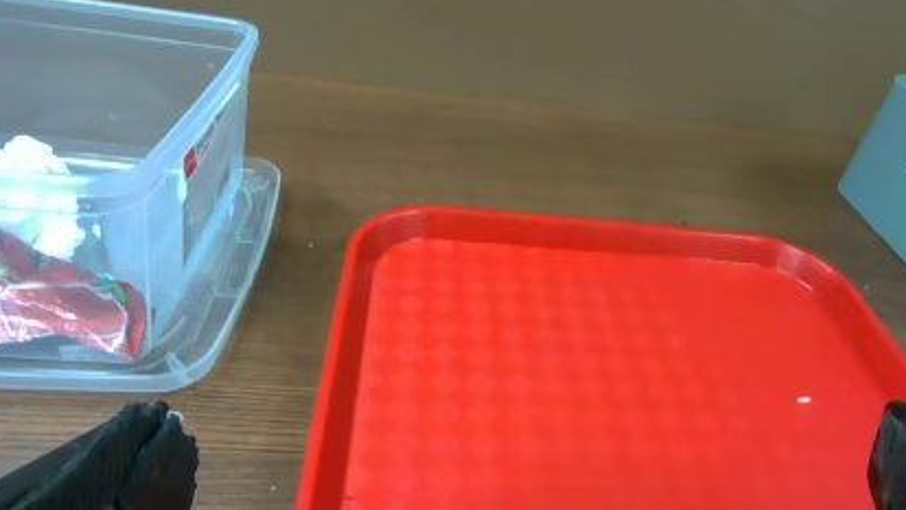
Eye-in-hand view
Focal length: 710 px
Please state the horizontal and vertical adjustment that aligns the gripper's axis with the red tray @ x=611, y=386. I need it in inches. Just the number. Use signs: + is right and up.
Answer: 1.5, -6.6
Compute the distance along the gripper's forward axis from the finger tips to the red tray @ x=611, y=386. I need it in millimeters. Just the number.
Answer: 199
